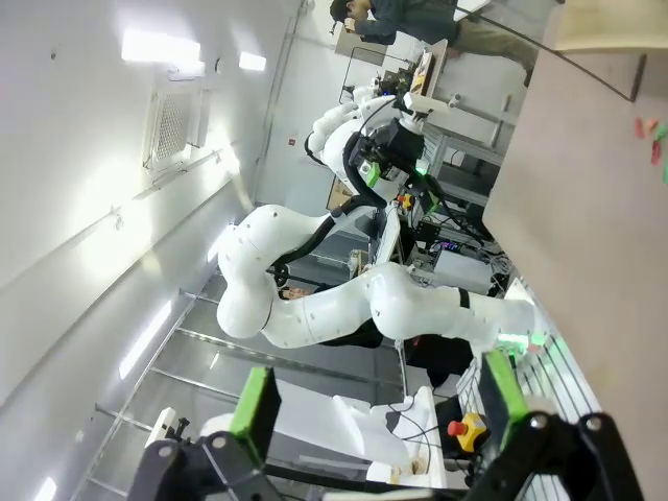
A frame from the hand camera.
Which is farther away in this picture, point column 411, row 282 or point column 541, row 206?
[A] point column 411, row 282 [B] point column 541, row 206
[A]

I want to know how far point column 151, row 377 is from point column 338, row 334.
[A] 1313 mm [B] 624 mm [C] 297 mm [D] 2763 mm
[D]

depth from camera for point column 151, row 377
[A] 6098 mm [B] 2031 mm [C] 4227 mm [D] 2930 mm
[D]

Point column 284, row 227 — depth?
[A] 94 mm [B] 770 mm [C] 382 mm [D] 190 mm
[B]

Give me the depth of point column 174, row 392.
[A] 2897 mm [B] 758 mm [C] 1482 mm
[A]

